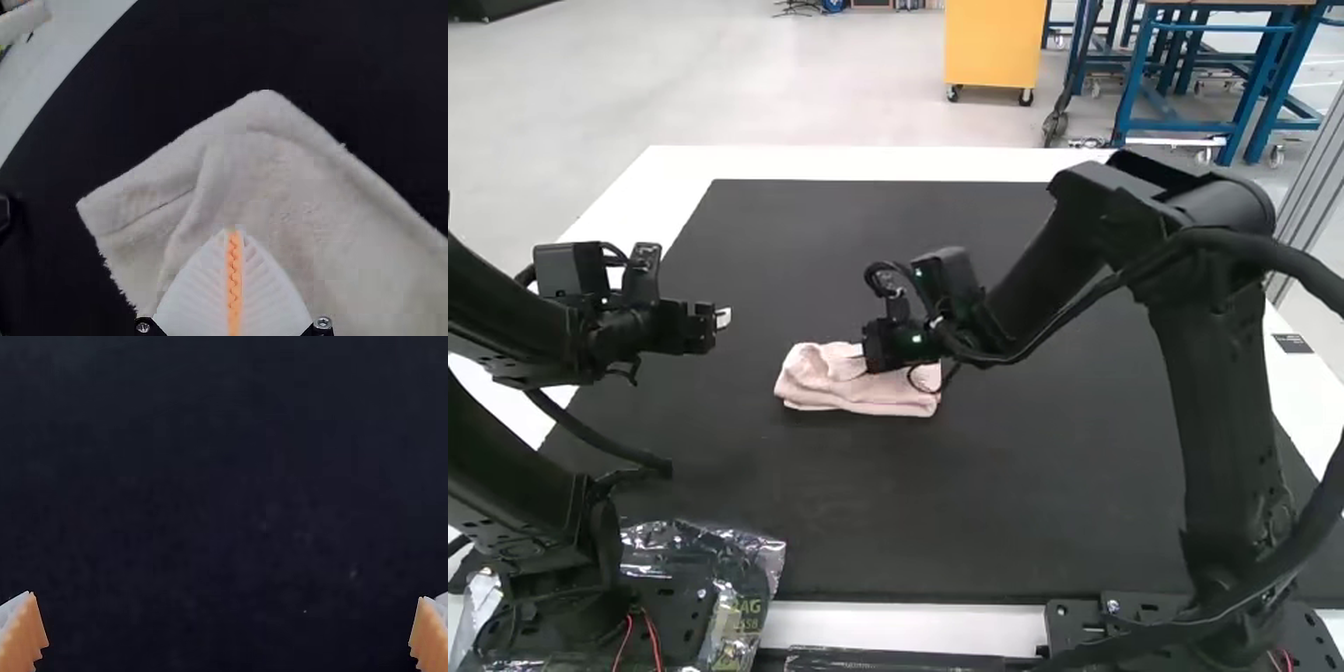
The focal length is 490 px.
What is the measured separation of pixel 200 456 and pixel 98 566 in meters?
0.097

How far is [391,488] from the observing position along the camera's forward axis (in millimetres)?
296

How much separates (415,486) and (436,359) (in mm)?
193

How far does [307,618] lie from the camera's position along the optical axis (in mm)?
235

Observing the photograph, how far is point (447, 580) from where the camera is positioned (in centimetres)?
25.4

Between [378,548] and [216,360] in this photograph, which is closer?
[378,548]

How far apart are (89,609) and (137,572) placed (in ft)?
0.106

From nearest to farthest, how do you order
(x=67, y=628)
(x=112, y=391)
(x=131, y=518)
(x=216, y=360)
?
(x=67, y=628), (x=131, y=518), (x=112, y=391), (x=216, y=360)

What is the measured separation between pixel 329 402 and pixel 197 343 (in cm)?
12.3

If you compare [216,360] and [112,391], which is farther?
[216,360]

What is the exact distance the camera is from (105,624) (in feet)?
0.737

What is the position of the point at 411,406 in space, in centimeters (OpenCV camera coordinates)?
(14.9, -8.0, 35.7)

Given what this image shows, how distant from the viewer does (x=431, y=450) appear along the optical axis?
325 millimetres

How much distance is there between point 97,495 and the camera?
27.6 centimetres

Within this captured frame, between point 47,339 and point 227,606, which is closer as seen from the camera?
point 227,606

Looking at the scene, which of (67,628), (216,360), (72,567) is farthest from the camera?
(216,360)

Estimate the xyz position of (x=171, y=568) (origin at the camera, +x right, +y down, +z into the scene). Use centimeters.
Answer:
(-2.7, 3.3, 24.8)

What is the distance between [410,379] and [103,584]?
30.5 cm

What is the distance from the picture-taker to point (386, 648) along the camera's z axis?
22.5 cm

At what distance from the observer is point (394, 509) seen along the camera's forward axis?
0.935 ft

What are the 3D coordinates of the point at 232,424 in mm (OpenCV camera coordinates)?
(6, -53, 323)

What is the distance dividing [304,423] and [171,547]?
135 millimetres

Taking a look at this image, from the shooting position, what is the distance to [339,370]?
378 millimetres
